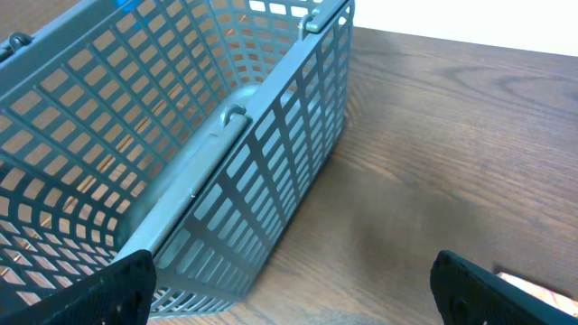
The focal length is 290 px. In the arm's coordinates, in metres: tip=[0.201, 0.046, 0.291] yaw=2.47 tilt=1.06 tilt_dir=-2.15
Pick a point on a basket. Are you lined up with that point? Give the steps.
Basket: at (173, 97)
Where the gripper would land if lowered vertically: below the picture
Gap right in the picture: about -0.216 m
Gap up in the picture: about 0.311 m
Picture right, in the arm's axes = (cos(yaw), sin(yaw)) = (cos(2.47), sin(2.47)) = (-0.783, 0.622)
Picture up, in the arm's axes = (-sin(yaw), cos(yaw)) = (-0.622, -0.783)
Move = gap right * picture right + gap up * picture up = -0.216 * (-0.783, 0.622) + 0.311 * (-0.622, -0.783) = (-0.024, -0.378) m
Target = tip + move = (0.201, 0.046) + (-0.024, -0.378) = (0.177, -0.332) m
Distance to move = sqrt((-0.024)^2 + (-0.378)^2) = 0.379 m
Lined up (within 0.02 m)? 0.379 >= 0.02, so no
